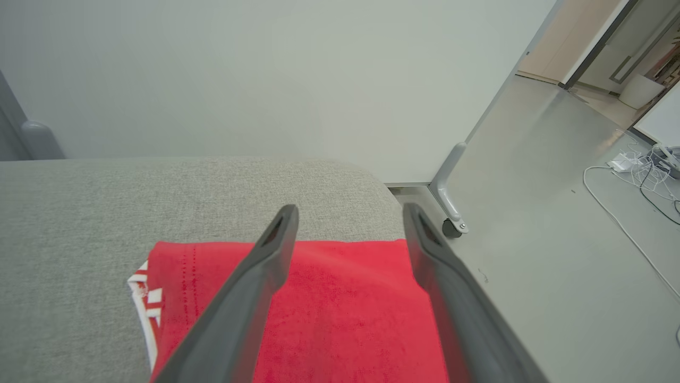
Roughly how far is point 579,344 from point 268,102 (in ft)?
3.195

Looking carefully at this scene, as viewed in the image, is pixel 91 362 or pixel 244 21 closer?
pixel 91 362

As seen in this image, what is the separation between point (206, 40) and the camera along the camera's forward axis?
420 millimetres

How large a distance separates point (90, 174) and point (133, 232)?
3.48 inches

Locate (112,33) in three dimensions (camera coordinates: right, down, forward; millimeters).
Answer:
(-337, -233, 371)

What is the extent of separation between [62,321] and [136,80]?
0.420m

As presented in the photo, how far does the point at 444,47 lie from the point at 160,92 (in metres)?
0.571

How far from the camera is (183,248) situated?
0.153 m

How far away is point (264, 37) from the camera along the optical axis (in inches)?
17.49

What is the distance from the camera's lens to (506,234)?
2.887 ft

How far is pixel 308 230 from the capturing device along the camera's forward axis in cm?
24.6

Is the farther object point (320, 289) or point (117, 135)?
point (117, 135)

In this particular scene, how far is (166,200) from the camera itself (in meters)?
0.229

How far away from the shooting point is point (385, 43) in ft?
1.702

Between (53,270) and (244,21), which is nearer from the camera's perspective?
(53,270)

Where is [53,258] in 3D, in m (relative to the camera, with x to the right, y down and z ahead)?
(-0.193, 0.046, 0.168)

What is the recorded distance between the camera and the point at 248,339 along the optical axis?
6.4cm

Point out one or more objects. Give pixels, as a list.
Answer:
- garment (329, 314)
